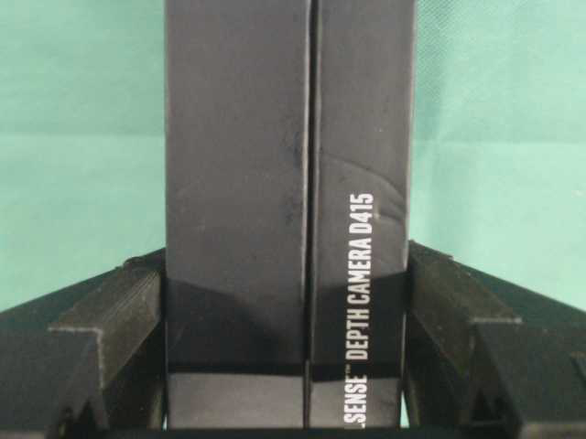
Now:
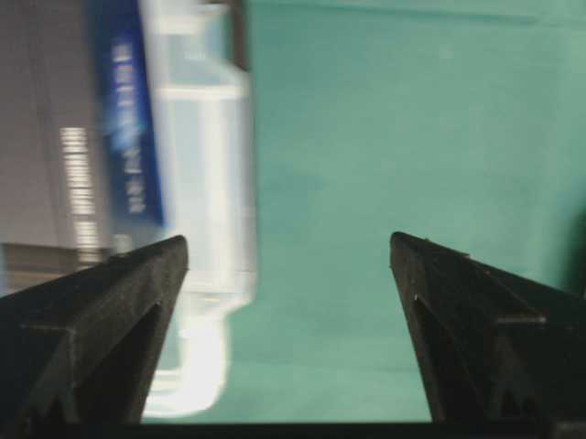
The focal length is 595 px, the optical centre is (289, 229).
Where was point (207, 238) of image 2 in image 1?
out of view
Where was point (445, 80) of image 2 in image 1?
out of view
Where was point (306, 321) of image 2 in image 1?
out of view
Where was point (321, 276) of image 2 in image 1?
out of view
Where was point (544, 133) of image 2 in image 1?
out of view
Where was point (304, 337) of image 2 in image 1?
out of view
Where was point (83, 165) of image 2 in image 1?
out of view
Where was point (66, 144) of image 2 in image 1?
out of view
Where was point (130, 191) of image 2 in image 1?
out of view
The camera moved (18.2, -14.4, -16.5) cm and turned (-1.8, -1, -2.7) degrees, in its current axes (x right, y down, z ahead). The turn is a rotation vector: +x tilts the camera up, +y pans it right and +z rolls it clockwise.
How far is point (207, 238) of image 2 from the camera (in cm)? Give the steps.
Same point in image 1: out of view, so can't triangulate
Depth by eye ≈ 20.8 cm
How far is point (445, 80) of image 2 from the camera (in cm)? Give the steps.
Same point in image 1: out of view, so can't triangulate
Depth by eye ≈ 34.2 cm
